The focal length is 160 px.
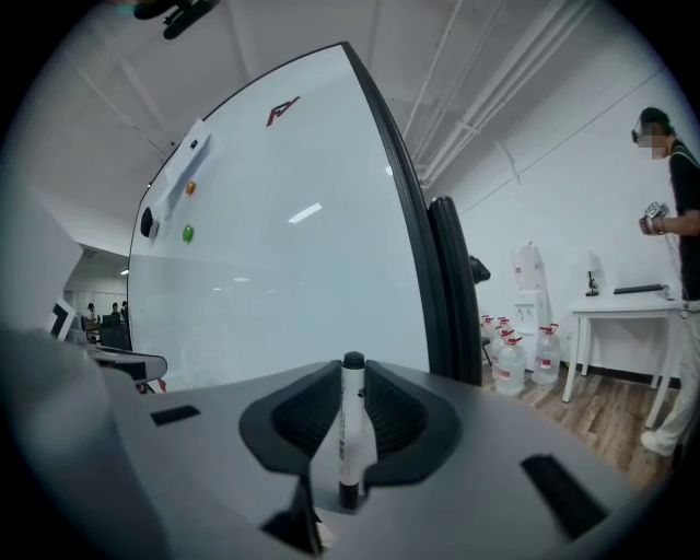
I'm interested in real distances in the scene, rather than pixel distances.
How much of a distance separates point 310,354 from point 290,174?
197 millimetres

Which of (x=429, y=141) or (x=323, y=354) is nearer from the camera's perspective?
(x=323, y=354)

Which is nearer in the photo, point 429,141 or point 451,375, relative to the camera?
point 451,375

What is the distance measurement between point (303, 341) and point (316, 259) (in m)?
0.08

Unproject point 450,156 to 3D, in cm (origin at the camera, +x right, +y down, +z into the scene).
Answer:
(147.2, -185.4, 193.9)

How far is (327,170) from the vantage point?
155 mm

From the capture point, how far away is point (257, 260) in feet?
0.54

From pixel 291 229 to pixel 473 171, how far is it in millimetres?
3189

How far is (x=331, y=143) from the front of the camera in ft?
0.51

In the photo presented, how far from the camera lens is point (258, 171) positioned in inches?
7.12

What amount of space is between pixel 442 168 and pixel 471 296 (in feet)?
10.34

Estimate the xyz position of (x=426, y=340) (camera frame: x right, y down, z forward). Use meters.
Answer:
(0.059, 0.049, 0.123)

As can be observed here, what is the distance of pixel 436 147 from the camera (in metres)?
2.31

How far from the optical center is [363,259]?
13.9 centimetres

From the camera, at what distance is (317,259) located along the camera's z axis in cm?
14.9

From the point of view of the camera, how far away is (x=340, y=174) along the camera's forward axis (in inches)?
5.93

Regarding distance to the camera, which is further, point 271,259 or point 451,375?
point 271,259

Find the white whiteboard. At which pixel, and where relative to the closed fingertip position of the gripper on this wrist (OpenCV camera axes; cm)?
(273, 286), offset (-7.1, -4.7, 5.0)
